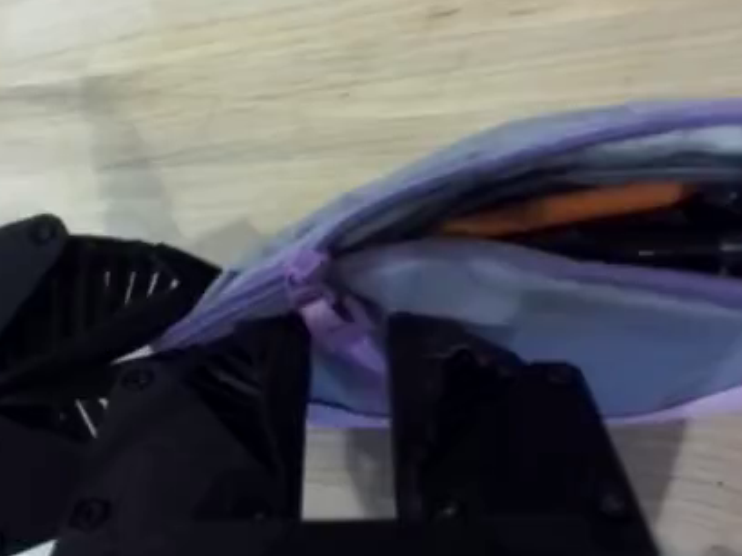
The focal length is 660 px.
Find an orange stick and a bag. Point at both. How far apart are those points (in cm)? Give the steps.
Orange stick: at (572, 205), depth ≈ 19.7 cm
Bag: at (607, 305), depth ≈ 18.7 cm
Offset across the image ≈ 3.0 cm
Depth offset = 19.7 - 18.7 = 1.0 cm
Total distance = √(offset across the image² + depth offset²) = √(3.0² + 1.0²) = 3.2 cm
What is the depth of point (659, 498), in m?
0.234
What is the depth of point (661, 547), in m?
0.234
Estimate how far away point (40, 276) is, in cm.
18.5
